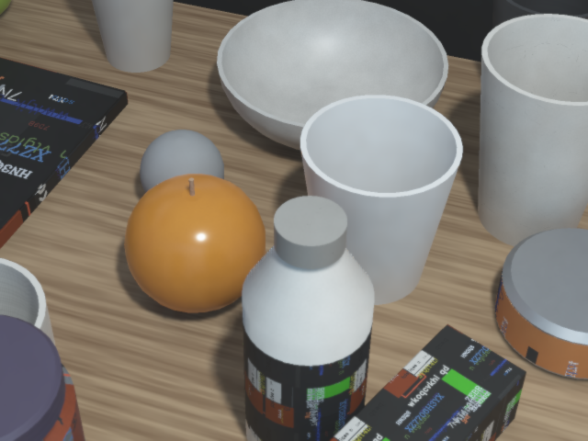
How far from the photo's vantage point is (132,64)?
743 mm

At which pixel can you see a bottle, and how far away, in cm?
[306,327], 43.8 cm

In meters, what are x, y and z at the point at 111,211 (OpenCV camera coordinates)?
(-0.110, -0.005, 0.643)

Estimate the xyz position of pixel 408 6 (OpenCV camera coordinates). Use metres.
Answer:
(0.117, -0.218, 1.085)

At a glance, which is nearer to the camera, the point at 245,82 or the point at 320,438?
the point at 320,438

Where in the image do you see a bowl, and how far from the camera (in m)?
(325, 62), 0.743 m

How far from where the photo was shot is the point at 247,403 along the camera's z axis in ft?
1.635

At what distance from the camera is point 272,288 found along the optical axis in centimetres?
44.1

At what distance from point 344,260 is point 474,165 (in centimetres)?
26.0

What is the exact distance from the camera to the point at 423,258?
577 millimetres

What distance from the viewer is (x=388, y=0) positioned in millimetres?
1087

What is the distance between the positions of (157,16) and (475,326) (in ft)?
1.010

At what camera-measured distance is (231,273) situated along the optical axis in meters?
0.546

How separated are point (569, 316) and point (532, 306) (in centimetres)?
1.9

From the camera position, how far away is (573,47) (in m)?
0.603

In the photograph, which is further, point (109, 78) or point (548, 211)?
point (109, 78)

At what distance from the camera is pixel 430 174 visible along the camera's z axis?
1.913 feet

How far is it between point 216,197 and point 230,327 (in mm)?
75

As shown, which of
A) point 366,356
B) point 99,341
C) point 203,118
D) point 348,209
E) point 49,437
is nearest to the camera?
point 49,437
